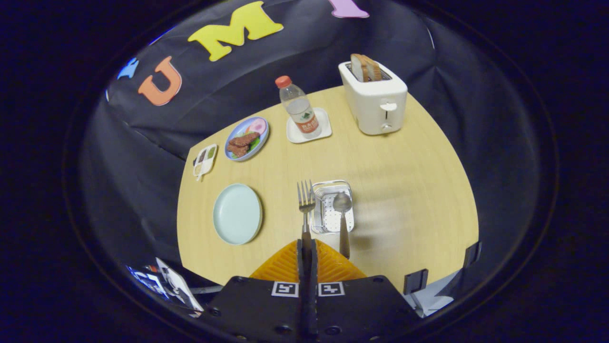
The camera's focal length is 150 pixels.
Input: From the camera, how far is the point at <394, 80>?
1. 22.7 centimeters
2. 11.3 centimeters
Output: 1. 22.7 centimeters
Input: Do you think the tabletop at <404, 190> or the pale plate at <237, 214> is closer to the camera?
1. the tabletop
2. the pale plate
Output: 1. the tabletop
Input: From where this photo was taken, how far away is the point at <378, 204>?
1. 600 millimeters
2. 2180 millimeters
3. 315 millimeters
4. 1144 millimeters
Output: 3. 315 millimeters
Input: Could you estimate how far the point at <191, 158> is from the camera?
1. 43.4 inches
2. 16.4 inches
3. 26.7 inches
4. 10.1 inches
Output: 3. 26.7 inches
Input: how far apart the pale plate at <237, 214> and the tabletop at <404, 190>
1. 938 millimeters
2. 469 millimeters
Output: 2. 469 millimeters
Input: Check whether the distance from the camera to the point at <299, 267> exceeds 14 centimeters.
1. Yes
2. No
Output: 2. No
